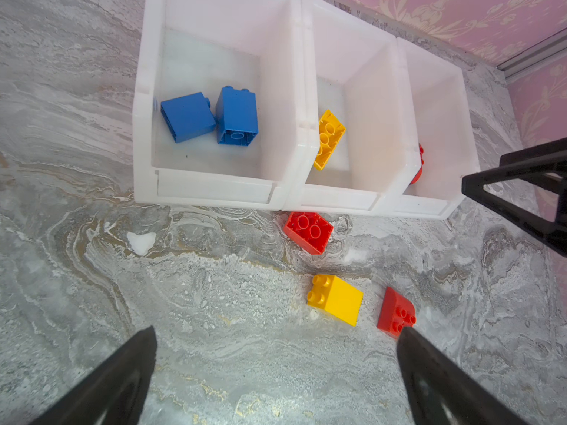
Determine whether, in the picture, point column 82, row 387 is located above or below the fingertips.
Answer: below
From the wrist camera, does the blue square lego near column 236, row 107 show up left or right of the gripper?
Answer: left
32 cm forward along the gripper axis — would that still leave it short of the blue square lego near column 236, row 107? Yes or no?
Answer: no
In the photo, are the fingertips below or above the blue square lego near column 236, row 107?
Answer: below
